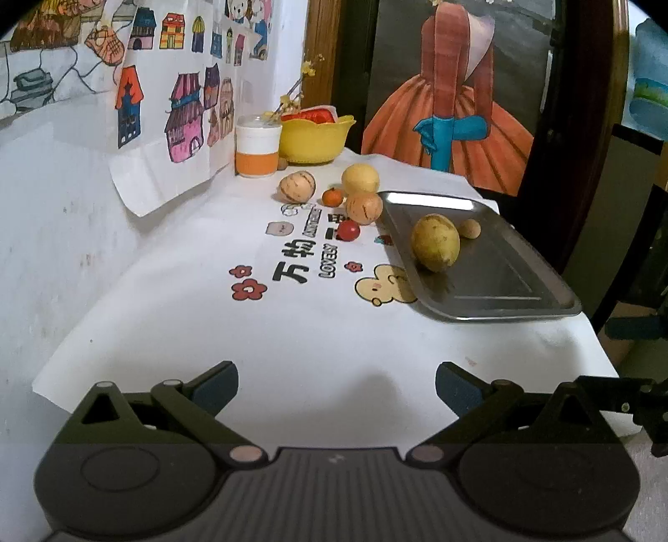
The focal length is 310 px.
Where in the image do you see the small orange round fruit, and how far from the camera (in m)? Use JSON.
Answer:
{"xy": [333, 197], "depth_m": 0.415}

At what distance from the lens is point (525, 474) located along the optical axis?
43 millimetres

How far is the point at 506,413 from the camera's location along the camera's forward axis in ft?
0.234

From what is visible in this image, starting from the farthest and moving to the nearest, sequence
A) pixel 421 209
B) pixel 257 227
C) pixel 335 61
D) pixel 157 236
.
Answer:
pixel 335 61, pixel 421 209, pixel 257 227, pixel 157 236

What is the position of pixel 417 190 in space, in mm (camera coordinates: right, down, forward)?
(151, -184, 543)

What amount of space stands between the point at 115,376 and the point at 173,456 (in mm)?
157

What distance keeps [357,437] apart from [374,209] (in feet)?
0.897

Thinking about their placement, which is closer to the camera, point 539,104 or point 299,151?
point 299,151

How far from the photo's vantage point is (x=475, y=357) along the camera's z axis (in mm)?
214

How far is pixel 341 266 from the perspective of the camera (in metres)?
0.300

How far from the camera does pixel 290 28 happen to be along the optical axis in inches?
21.50

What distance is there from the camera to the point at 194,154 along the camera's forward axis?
1.102ft

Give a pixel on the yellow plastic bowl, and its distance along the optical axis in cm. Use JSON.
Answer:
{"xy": [315, 140], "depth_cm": 53.8}

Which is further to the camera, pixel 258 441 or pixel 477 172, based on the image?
pixel 477 172

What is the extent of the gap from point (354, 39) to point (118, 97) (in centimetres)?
82.4

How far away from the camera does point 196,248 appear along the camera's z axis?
298 millimetres

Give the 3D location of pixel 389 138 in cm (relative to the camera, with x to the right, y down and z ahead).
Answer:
(17.0, -48.2, 90.0)

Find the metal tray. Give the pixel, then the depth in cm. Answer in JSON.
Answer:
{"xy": [493, 271], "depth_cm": 32.4}

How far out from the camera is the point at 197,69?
0.274 metres

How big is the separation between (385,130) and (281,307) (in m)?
0.850
